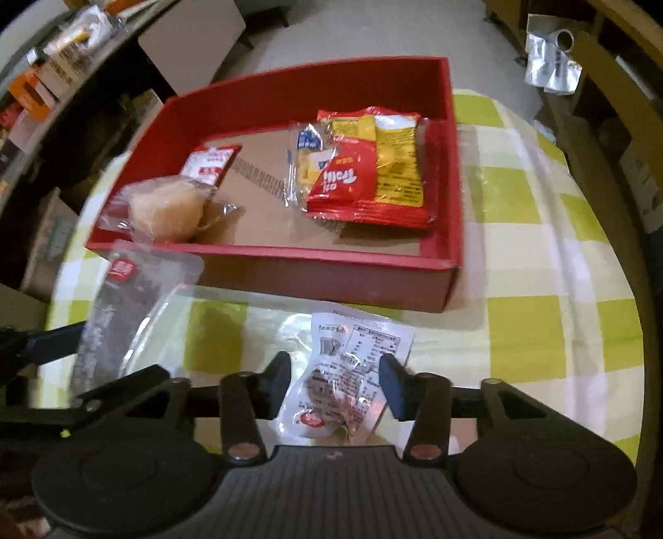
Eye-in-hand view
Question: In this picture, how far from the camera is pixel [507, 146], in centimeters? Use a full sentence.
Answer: Relative to the camera, pixel [507, 146] sits at a depth of 22.3 cm.

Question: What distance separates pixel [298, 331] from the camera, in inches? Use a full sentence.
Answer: From the viewpoint of this photo, pixel [298, 331] is 8.2 in away.

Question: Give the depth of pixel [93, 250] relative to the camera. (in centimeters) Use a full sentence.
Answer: The distance from the camera to pixel [93, 250] is 20.5 cm.

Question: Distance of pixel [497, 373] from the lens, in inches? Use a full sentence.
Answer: Pixel [497, 373] sits 6.5 in from the camera.

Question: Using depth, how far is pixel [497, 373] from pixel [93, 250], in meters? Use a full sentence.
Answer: The 3D distance between pixel [497, 373] and pixel [93, 250] comes to 0.320 m.

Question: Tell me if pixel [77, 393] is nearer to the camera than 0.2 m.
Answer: Yes.

